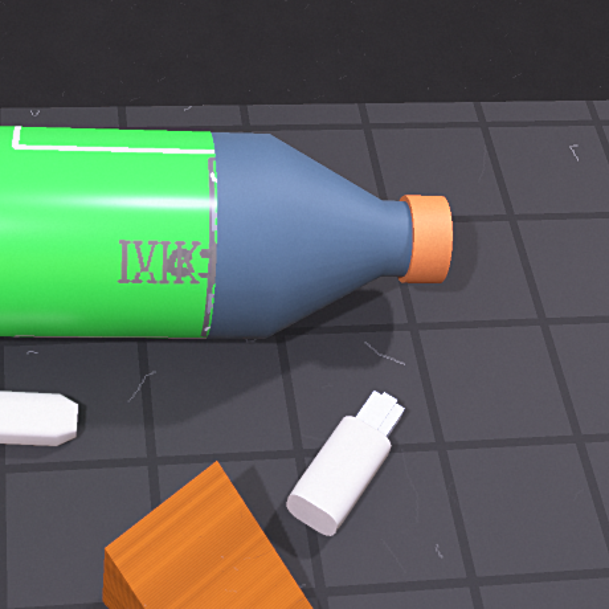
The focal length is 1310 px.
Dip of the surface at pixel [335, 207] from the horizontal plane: 31 degrees
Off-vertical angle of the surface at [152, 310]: 7 degrees
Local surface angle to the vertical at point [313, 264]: 30 degrees
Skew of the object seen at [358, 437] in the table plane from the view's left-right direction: 59 degrees
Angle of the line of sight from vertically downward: 37 degrees
